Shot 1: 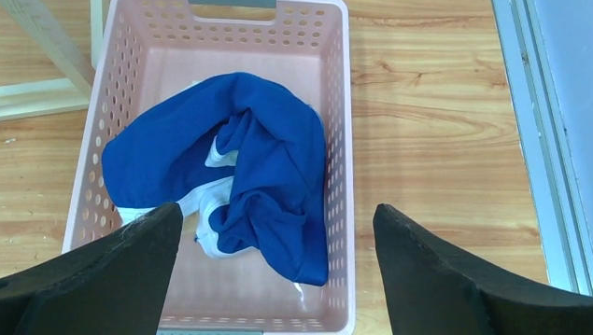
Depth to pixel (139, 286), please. 4.3 inches
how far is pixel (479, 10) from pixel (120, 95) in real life 16.3 inches
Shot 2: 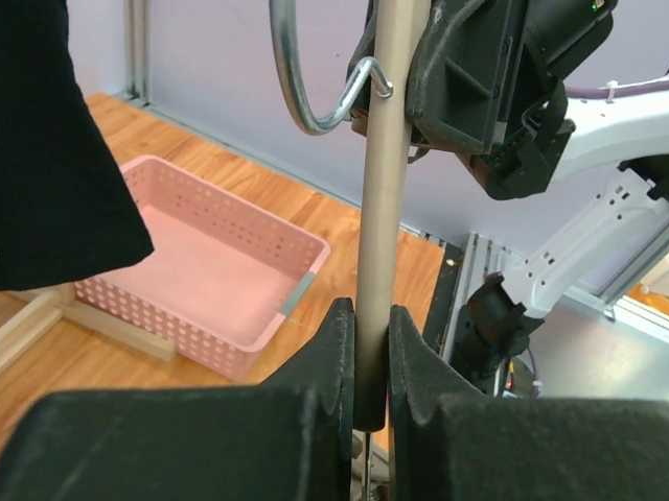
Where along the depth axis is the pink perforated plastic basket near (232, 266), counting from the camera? 25.8 inches
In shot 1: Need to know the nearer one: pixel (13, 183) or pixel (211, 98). Pixel (211, 98)
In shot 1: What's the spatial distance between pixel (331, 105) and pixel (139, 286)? 11.8 inches
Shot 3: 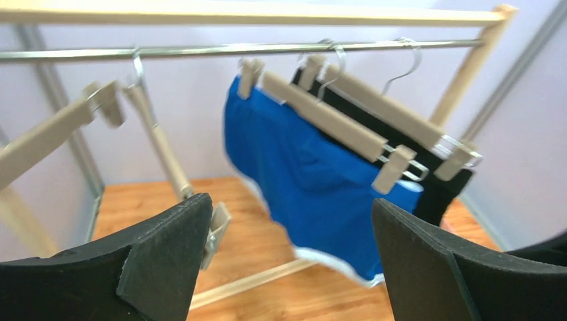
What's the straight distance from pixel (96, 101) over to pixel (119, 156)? 20.0 inches
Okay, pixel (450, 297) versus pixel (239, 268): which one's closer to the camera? Pixel (450, 297)
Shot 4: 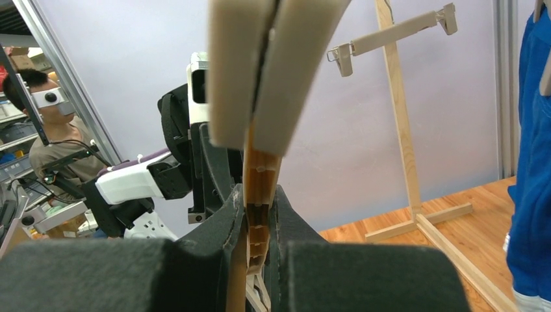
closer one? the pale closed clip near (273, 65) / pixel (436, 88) The pale closed clip near (273, 65)
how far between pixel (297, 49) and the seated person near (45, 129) 29.3 inches
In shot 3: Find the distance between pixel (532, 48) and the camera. 31.8 inches
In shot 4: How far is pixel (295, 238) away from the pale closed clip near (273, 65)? 1.9 inches
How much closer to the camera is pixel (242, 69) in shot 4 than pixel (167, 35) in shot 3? 19.5 inches
